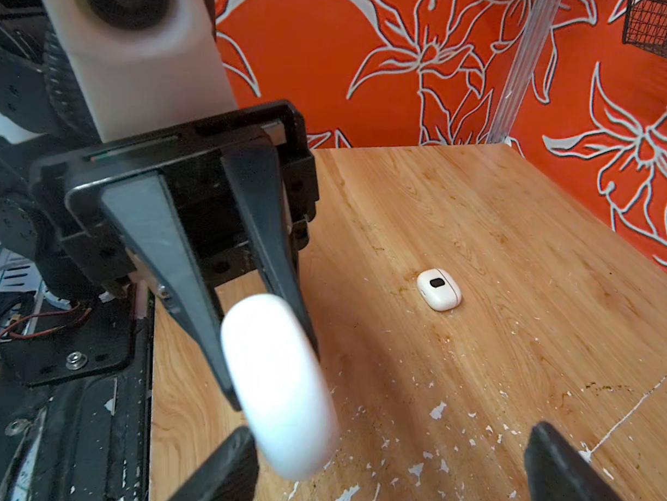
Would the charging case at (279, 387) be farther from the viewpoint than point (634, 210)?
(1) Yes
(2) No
(2) No

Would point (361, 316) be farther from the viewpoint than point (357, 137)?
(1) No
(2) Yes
(1) No

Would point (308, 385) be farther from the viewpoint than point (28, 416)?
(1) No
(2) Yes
(1) No

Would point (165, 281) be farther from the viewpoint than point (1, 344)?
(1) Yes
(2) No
(2) No

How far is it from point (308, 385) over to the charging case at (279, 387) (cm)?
0.7 cm.

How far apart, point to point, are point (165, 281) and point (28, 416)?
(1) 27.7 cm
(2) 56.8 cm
(1) 27.7 cm

